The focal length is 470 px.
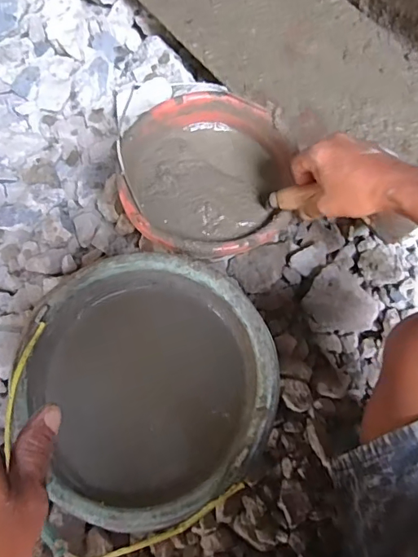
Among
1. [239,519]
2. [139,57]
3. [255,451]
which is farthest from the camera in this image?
[139,57]

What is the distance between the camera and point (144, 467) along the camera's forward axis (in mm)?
652

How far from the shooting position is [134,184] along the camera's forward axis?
25.17 inches

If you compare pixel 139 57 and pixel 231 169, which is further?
pixel 139 57

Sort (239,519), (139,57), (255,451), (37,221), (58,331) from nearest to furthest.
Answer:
(255,451), (58,331), (239,519), (37,221), (139,57)

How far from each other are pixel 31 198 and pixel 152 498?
51.4 centimetres

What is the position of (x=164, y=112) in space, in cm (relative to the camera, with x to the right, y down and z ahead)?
(-6.5, -23.8, 66.4)

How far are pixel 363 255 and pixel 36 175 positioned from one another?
577 mm

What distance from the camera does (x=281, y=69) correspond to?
81.4cm

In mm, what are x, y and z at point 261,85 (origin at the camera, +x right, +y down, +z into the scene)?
(90, -335, 805)

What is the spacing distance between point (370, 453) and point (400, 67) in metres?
0.700

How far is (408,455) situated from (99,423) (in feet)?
1.305

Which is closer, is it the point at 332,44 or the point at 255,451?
the point at 255,451

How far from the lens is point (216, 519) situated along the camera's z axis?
67.0cm

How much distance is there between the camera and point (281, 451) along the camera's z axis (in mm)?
694

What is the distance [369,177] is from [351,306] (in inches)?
10.53

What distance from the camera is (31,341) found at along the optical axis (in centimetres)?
51.6

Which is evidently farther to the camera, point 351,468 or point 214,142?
point 214,142

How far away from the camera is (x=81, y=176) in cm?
81.1

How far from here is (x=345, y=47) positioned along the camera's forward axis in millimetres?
834

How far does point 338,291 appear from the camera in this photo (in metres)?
0.696

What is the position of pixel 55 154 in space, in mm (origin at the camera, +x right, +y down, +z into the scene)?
(-287, -233, 864)

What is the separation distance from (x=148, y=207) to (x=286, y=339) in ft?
0.940
